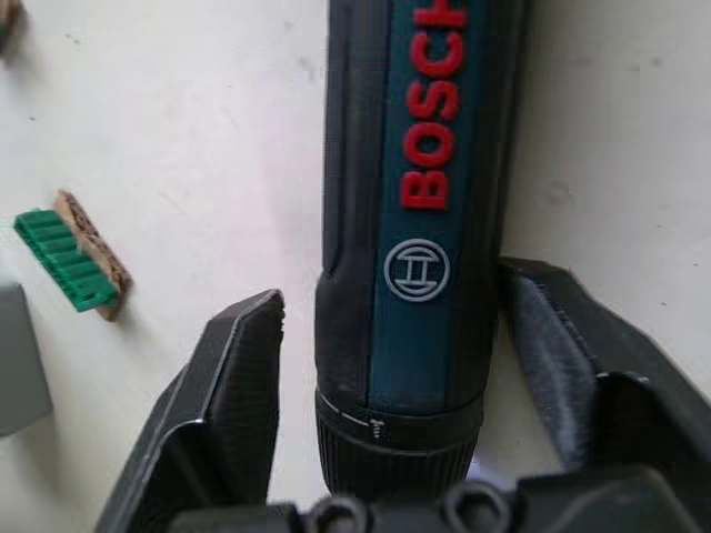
Question: Compute the depth of the electric screwdriver near (420, 100) in camera coordinates.
Answer: 0.070 metres

Question: What is the length of the green connector strip near (87, 288) at its widest or tallest, whichever is longer?
Answer: 0.045 metres

Question: Depth reading at the green connector strip near (87, 288)?
Answer: 0.163 metres

